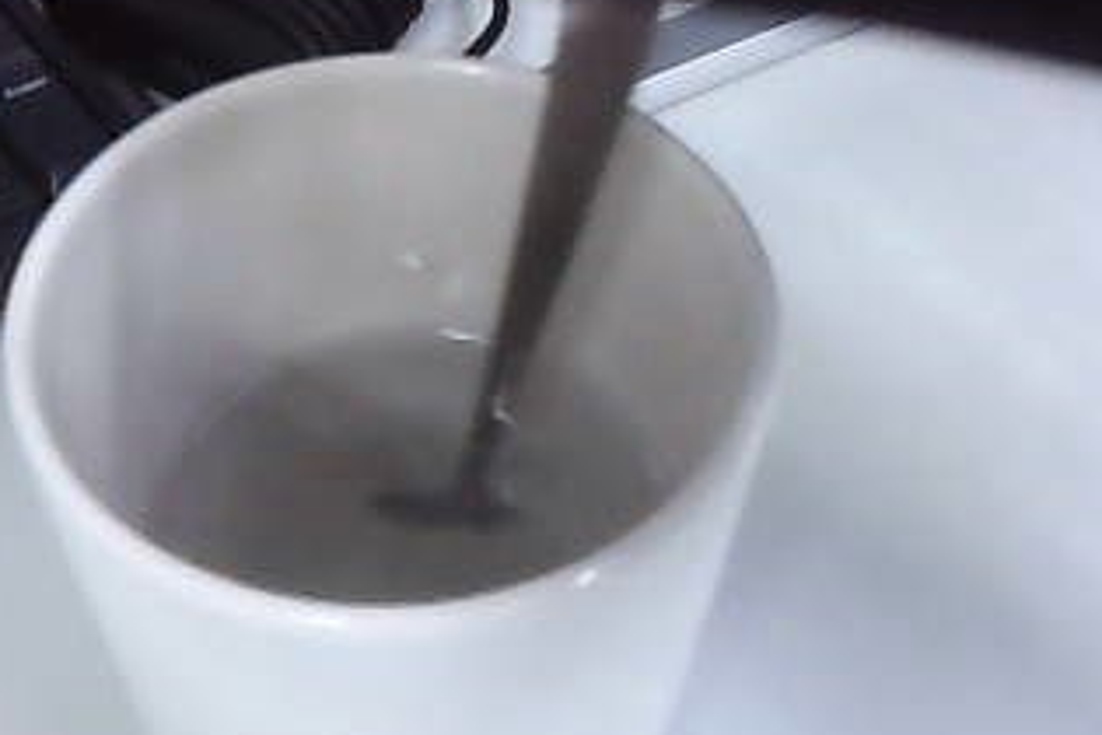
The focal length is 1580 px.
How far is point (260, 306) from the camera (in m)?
0.210
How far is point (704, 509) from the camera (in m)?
0.160
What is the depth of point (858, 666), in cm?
29.0
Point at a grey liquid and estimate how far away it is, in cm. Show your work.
Pixel: (274, 498)
Edges: (152, 495), (635, 441)
Apparent size = sqrt((635 - 152)^2 + (495 - 441)^2) = 486 px
Real size: about 6.5 cm
Distance from the camera = focal length * real size / apparent size = 1580 * 6.5 / 486 = 21.1 cm
